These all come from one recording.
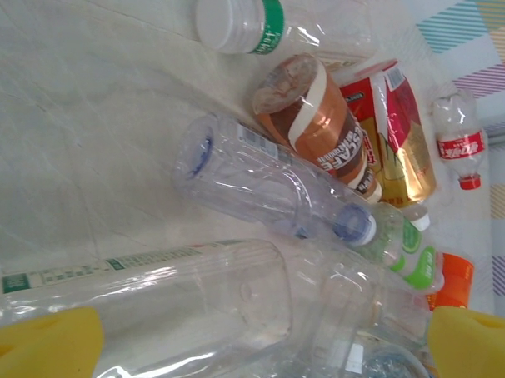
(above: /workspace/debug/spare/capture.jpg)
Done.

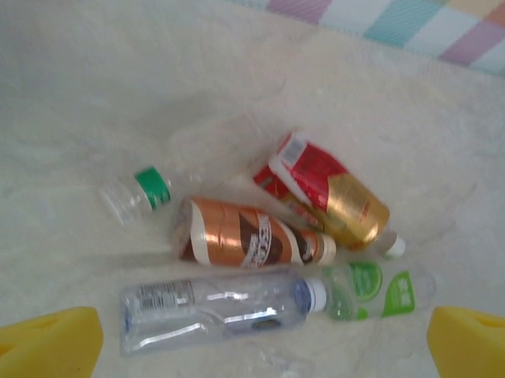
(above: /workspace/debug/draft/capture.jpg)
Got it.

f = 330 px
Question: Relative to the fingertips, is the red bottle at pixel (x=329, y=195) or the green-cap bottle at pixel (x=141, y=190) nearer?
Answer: The green-cap bottle.

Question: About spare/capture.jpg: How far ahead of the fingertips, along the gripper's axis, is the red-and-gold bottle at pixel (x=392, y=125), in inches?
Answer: 9.0 inches.

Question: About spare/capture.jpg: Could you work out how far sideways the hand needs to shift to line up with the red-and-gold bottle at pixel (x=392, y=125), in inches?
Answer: Right 4.7 inches.

